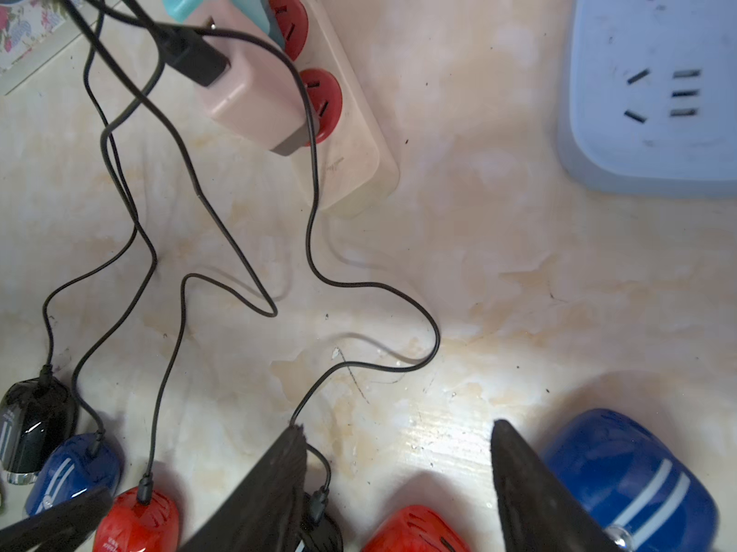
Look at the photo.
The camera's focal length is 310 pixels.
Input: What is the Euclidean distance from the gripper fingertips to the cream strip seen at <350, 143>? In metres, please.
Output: 0.125 meters.
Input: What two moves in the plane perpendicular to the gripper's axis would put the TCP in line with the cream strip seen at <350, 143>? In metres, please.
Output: Left: 0.025 meters, up: 0.070 meters.
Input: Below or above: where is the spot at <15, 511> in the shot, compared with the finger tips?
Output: Below.
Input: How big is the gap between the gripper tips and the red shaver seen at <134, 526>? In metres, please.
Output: 0.233 meters.
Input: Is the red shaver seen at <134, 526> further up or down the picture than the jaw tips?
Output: Down.
